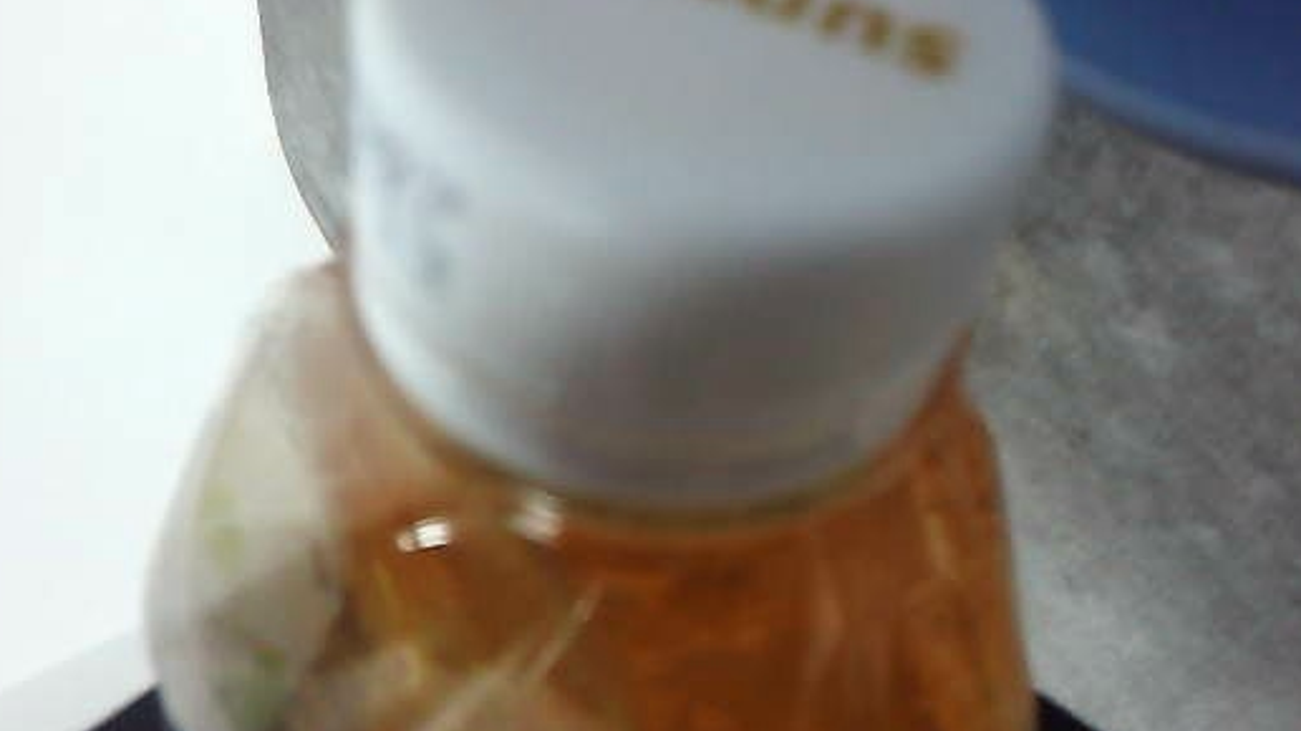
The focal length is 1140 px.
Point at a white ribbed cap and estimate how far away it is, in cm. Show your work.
Position in the image: (704, 86)
Endpoints: (353, 163), (1037, 153)
Size in pixels = √((1037 − 353)² + (163 − 153)²) = 684 px
Real size ≈ 11.5 cm
Distance = focal length × real size / size in pixels = 1140 × 11.5 / 684 = 19.2 cm
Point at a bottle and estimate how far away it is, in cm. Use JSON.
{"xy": [659, 623], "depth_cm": 15.7}
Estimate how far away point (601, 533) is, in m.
0.187
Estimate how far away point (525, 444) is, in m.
0.189
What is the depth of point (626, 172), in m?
0.176
